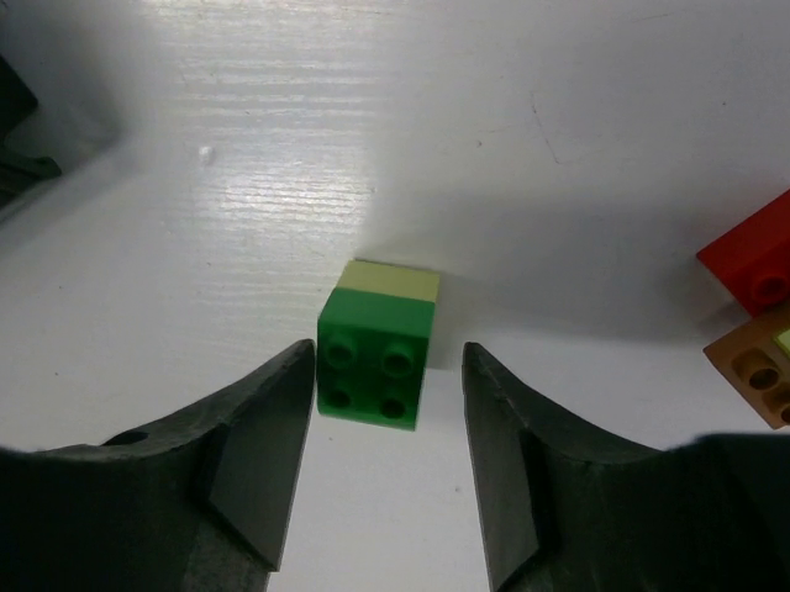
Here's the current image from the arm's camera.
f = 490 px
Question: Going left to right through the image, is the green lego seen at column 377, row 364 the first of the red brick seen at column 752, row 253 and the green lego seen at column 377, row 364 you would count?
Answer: yes

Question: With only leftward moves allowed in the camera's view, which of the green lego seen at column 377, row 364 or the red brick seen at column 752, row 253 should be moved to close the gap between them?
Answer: the red brick

